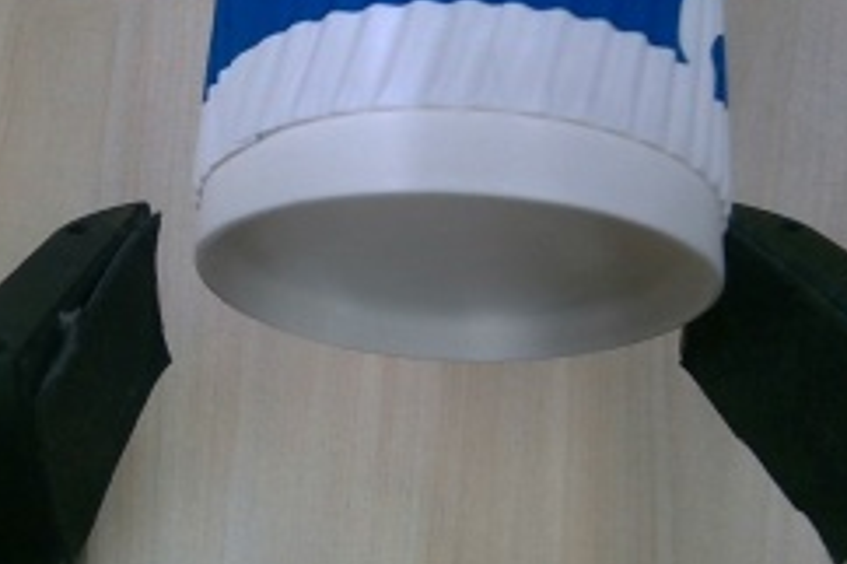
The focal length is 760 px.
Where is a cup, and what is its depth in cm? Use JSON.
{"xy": [467, 159], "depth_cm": 6.4}
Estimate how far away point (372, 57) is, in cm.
6.7
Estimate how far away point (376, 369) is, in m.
0.189
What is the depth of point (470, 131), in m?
0.065
